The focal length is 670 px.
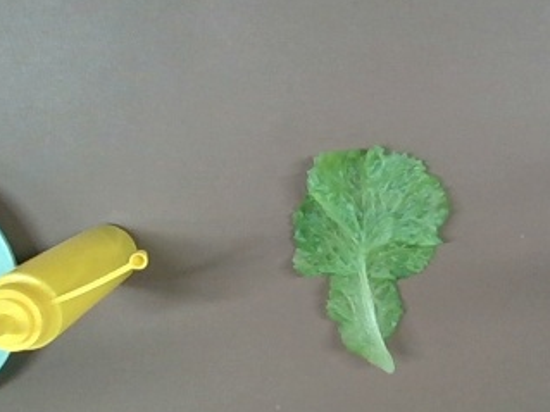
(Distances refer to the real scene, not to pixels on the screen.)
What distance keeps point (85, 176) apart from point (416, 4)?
0.925 ft

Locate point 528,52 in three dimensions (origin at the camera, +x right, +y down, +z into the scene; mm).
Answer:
(188, -115, 475)

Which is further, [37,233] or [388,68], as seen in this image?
[37,233]

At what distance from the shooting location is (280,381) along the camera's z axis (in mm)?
550

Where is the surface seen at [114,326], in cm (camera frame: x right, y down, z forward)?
(-12.6, 9.7, 55.9)

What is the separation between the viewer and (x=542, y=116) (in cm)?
48.2

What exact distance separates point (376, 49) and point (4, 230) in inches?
12.60

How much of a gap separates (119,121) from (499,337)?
1.117 ft

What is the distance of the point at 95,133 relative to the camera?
20.87 inches

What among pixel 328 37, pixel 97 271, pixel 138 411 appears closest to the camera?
pixel 97 271

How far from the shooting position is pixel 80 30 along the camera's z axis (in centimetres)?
51.6

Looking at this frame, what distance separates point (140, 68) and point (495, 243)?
301 mm

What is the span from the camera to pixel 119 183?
0.535m

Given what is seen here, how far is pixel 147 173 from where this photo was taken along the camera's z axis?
0.530 meters

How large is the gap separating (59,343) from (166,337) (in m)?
0.087

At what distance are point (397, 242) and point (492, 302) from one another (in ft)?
0.311

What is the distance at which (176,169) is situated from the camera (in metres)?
0.527

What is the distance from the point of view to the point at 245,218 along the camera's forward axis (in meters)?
0.527

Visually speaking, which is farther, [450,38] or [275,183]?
[275,183]

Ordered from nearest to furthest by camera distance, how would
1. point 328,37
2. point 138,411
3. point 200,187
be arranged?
1. point 328,37
2. point 200,187
3. point 138,411

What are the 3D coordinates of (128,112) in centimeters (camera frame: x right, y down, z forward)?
(-10.8, -7.0, 52.3)

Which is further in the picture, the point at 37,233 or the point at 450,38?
the point at 37,233

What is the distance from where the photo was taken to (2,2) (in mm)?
520
